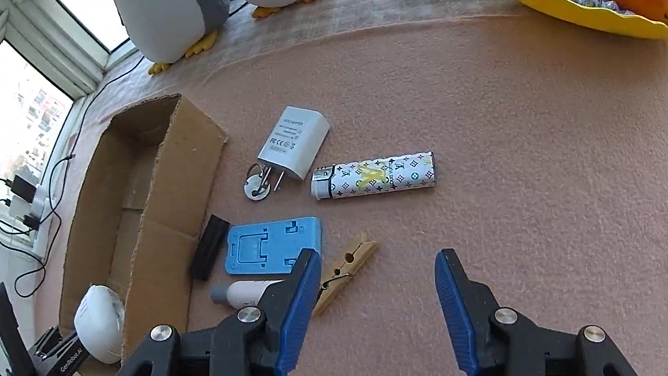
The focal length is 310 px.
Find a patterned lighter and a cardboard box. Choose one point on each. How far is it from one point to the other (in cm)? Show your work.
Patterned lighter: at (401, 171), depth: about 19.0 cm
Cardboard box: at (127, 203), depth: about 26.2 cm
Difference across the image: about 29.7 cm
Depth difference = 26.2 - 19.0 = 7.2 cm
Distance = sqrt(difference across the image^2 + depth difference^2) = sqrt(29.7^2 + 7.2^2) = 30.6 cm
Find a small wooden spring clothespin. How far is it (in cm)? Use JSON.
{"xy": [360, 250], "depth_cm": 17.7}
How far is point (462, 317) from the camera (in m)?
0.078
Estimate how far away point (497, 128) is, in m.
0.197
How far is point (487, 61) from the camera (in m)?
0.221
